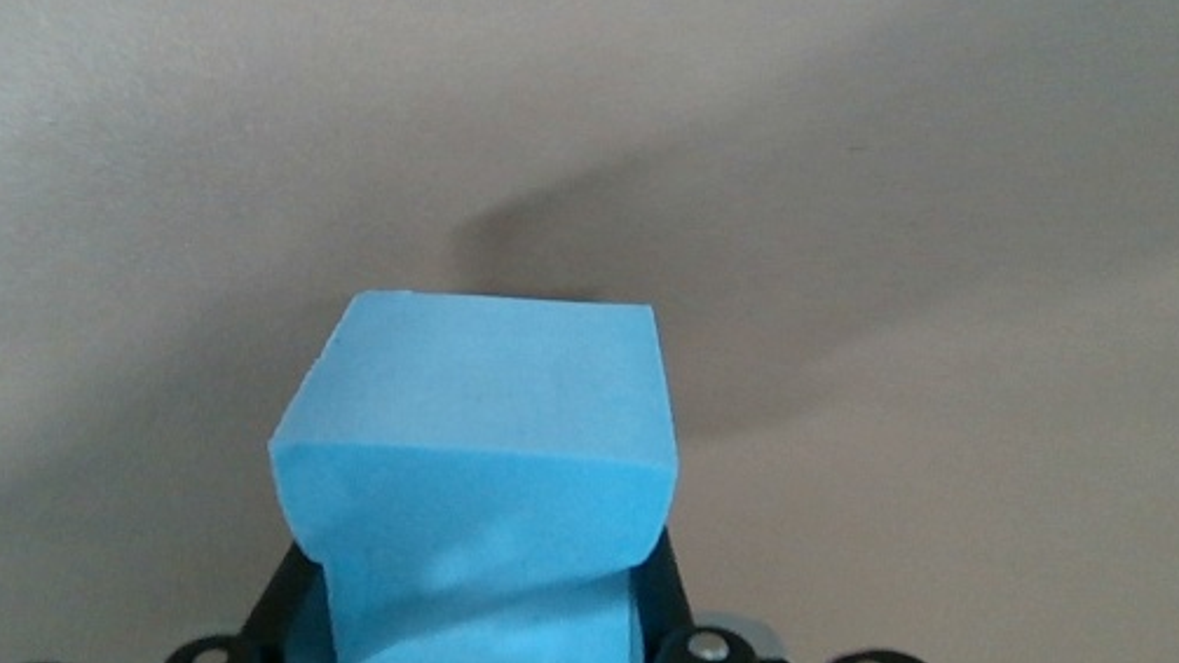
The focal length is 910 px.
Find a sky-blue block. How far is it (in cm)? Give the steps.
Position in the image: (476, 450)
Edge pixels: (287, 516), (657, 537)
Apparent size = sqrt((657 - 287)^2 + (537 - 516)^2) = 371 px
Physical size: about 5.7 cm
Depth = focal length * physical size / apparent size = 910 * 5.7 / 371 = 14.0 cm
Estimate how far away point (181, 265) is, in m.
0.226
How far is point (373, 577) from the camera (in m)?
0.143
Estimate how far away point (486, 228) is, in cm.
22.4
